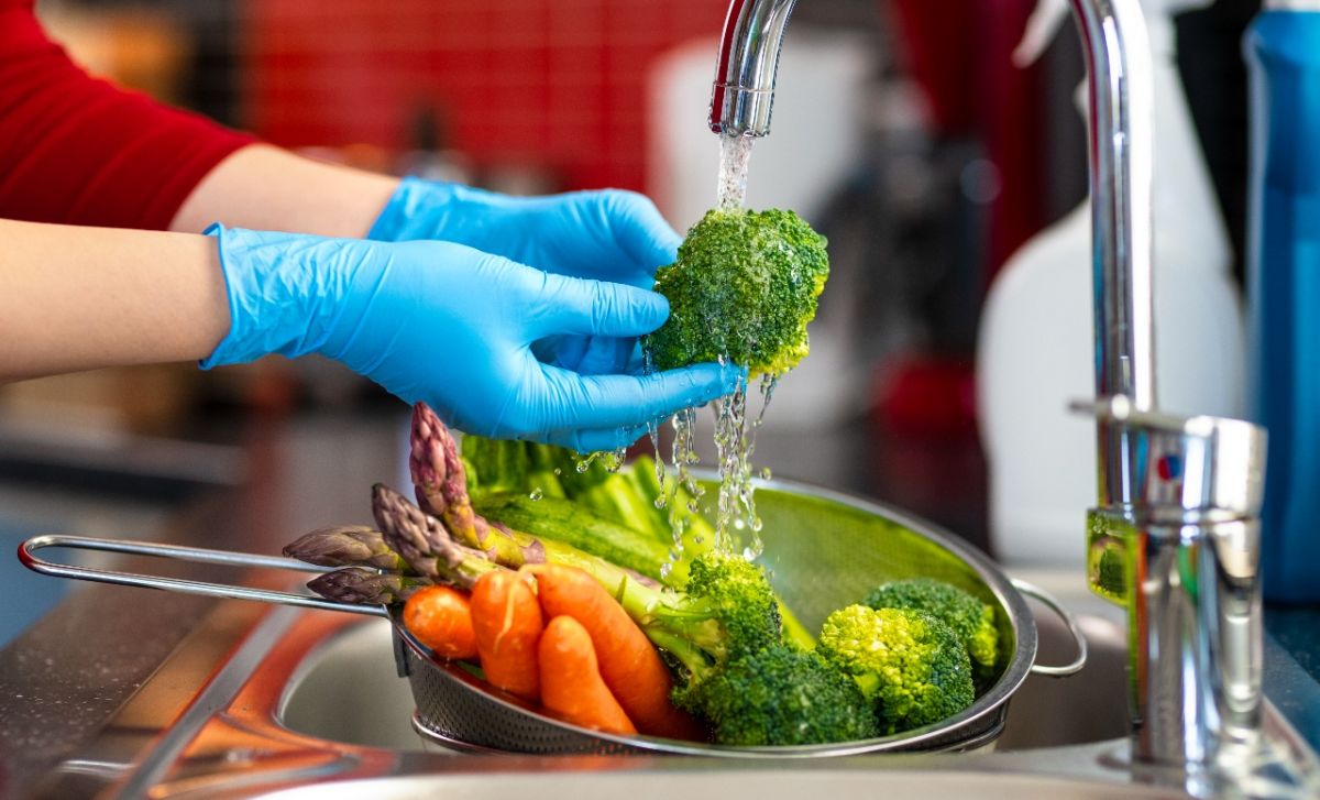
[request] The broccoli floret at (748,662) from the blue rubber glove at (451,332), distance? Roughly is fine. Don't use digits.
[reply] twenty centimetres
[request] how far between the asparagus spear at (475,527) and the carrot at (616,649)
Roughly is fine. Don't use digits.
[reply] eight centimetres
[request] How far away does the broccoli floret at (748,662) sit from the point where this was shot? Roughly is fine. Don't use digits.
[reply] eighty-three centimetres
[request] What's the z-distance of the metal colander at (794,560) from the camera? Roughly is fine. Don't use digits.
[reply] one hundred two centimetres
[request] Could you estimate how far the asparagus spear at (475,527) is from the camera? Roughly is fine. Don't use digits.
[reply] eighty-six centimetres
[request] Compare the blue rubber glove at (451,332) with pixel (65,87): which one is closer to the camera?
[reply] the blue rubber glove at (451,332)
